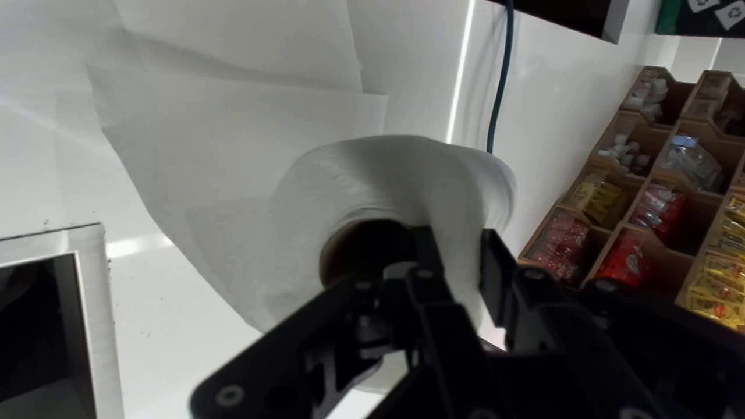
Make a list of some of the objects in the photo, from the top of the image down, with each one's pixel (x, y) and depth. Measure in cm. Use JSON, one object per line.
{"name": "yellow packet", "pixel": [604, 192], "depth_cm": 92.2}
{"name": "yellow packet", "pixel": [582, 195], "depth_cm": 91.0}
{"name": "yellow packet", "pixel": [605, 200], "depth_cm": 91.3}
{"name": "yellow packet", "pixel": [598, 213], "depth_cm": 89.8}
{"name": "red snack packet", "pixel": [562, 220], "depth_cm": 86.9}
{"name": "red snack packet", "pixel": [568, 238], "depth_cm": 84.4}
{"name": "red snack packet", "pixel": [570, 254], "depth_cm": 82.5}
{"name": "wooden compartment organizer", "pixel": [675, 260], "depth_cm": 77.2}
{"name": "red snack packet", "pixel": [625, 262], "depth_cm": 77.9}
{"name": "yellow packet", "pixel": [705, 285], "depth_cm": 70.4}

